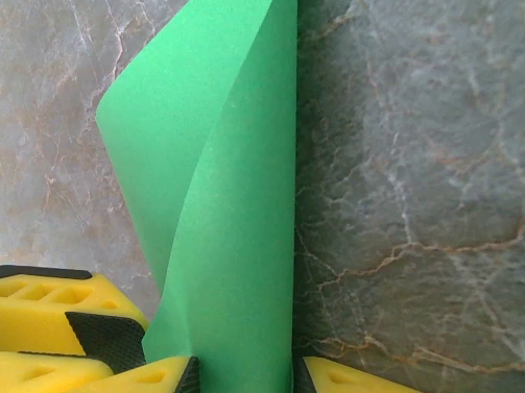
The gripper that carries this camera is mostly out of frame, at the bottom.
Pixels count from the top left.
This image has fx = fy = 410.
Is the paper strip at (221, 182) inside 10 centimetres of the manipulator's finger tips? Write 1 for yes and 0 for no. 1
